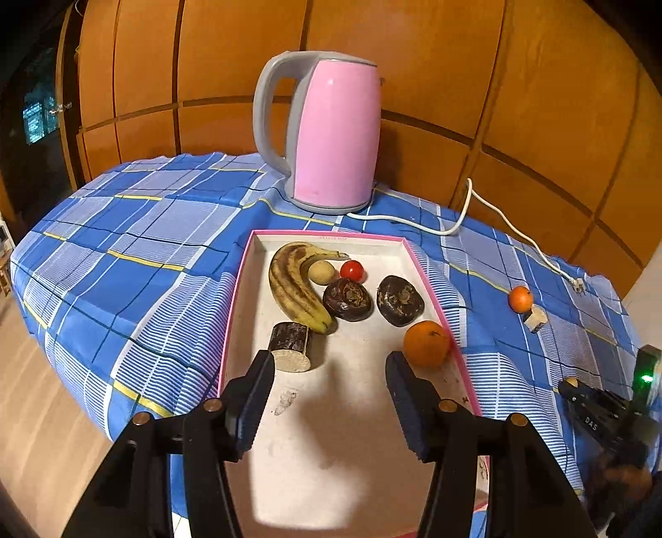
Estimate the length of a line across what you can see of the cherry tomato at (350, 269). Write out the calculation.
Actual size: about 2.6 cm
Endpoints: (341, 267), (365, 273)
Apparent size = sqrt((365 - 341)^2 + (273 - 267)^2) = 25 px
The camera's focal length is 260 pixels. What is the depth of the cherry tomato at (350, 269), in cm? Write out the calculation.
Distance = focal length * actual size / apparent size = 260 * 2.6 / 25 = 27.0 cm
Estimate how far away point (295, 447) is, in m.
0.151
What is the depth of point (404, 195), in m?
0.462
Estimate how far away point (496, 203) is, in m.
0.442
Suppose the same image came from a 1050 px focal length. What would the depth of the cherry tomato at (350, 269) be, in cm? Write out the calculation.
Distance = focal length * actual size / apparent size = 1050 * 2.6 / 25 = 109.2 cm
